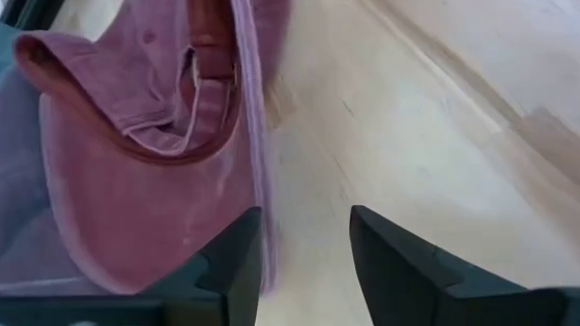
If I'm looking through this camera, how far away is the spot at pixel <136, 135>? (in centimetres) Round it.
19 cm

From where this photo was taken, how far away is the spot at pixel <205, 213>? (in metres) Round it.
0.18 m

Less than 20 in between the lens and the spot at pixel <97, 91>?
yes

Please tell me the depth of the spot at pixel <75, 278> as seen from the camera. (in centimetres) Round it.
18 cm

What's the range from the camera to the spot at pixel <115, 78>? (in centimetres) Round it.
21 cm

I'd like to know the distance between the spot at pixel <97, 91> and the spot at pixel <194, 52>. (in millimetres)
72 mm

